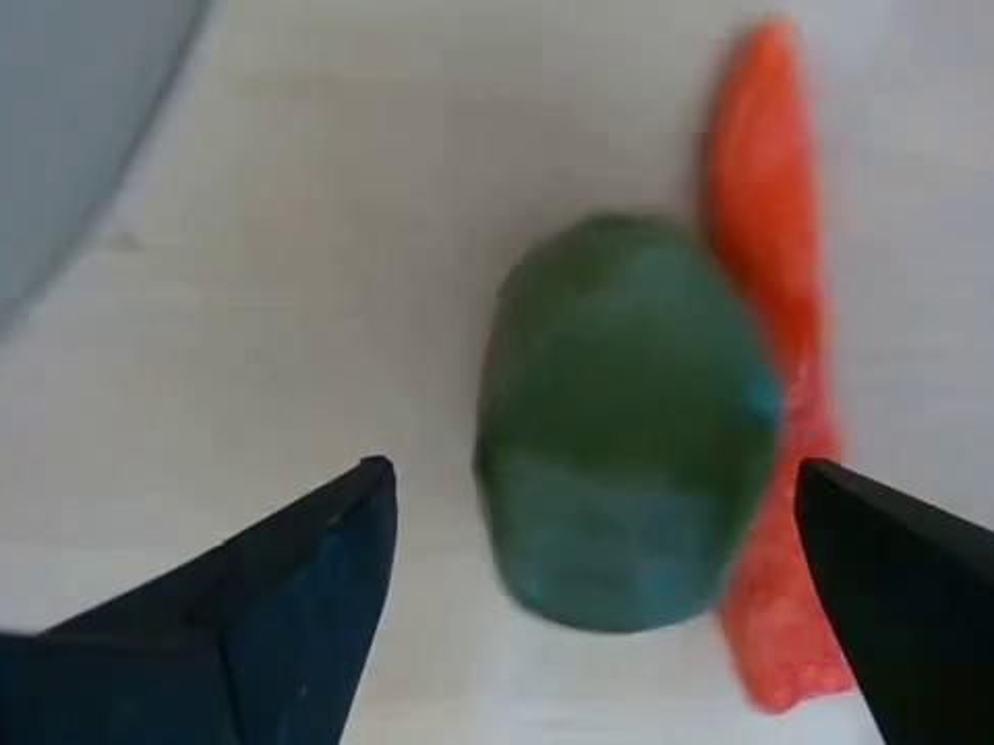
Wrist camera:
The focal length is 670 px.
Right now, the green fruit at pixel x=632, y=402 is 23 millimeters from the gripper tips.
